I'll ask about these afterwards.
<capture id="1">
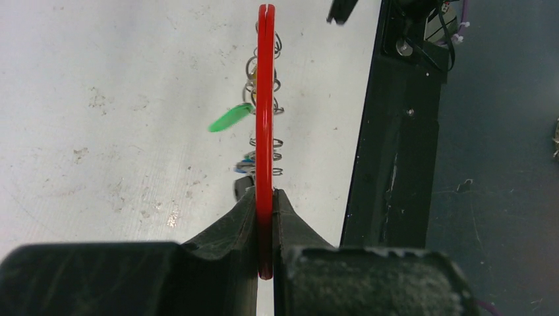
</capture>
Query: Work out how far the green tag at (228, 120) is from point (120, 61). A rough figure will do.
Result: 15cm
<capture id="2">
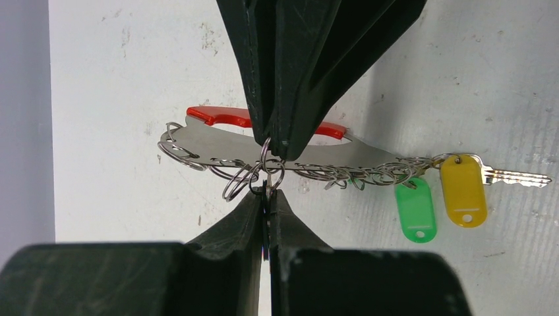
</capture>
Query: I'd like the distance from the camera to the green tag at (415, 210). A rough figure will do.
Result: 19cm
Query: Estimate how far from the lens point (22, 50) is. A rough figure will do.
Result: 45cm
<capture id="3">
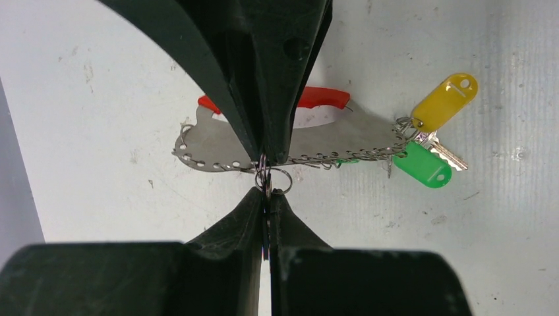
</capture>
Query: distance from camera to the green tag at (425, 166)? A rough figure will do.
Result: 22cm
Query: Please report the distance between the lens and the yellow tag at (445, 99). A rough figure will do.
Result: 20cm
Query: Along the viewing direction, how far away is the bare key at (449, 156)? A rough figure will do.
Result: 21cm
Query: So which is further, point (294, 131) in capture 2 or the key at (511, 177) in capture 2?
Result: the key at (511, 177) in capture 2
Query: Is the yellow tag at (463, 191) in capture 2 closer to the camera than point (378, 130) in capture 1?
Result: yes
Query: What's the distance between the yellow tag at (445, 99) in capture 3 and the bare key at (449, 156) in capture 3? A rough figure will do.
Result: 4cm
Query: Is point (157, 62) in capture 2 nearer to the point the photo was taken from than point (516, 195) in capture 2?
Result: no
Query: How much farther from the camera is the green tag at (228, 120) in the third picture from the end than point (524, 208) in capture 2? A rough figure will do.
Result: 21cm
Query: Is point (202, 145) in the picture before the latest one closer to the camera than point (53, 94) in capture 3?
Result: yes
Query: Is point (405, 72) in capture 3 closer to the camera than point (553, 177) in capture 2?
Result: no
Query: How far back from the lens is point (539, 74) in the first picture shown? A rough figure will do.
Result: 53cm
